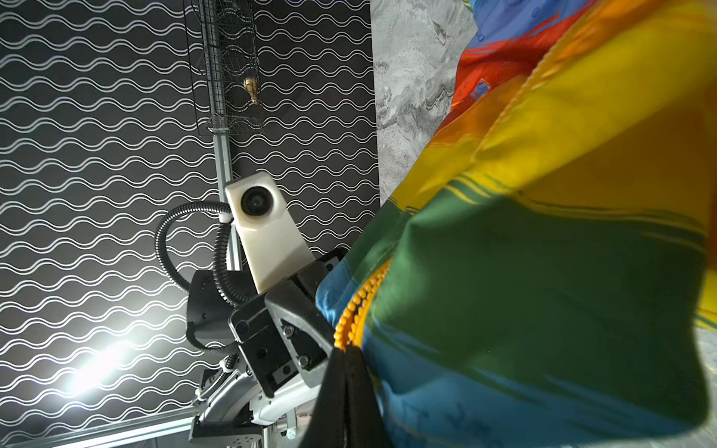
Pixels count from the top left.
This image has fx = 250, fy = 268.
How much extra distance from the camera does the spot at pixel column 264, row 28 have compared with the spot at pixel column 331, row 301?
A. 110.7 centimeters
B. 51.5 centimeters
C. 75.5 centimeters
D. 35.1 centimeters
B
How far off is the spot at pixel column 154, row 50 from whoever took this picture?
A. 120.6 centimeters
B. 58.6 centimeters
B
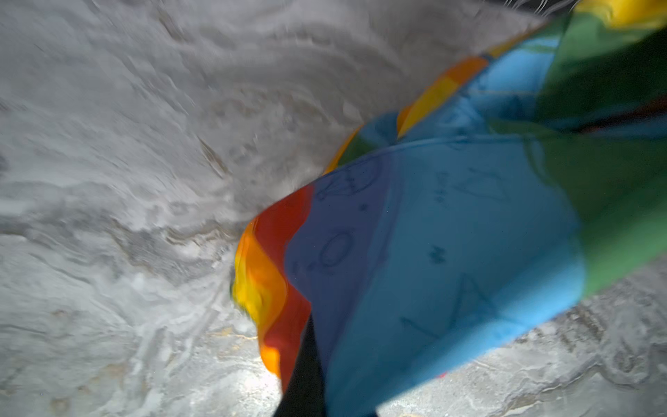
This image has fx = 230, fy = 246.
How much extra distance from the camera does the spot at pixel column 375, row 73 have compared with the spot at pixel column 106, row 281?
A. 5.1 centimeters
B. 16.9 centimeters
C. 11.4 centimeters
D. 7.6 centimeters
C
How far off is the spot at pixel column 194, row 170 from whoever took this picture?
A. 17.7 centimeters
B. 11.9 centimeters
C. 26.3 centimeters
C
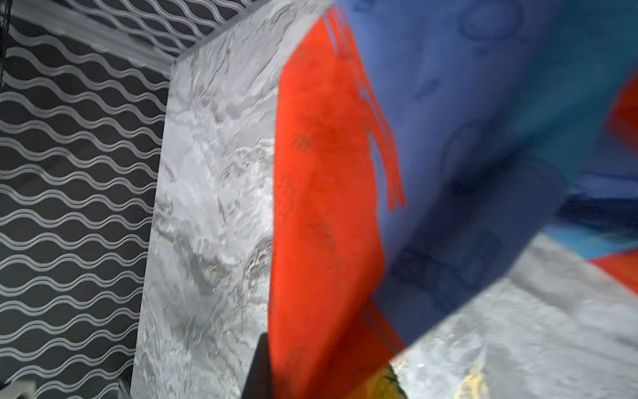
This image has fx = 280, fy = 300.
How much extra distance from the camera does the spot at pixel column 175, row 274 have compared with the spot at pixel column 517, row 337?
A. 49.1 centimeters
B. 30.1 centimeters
B
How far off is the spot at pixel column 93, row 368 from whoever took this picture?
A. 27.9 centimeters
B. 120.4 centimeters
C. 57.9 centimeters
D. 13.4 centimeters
C
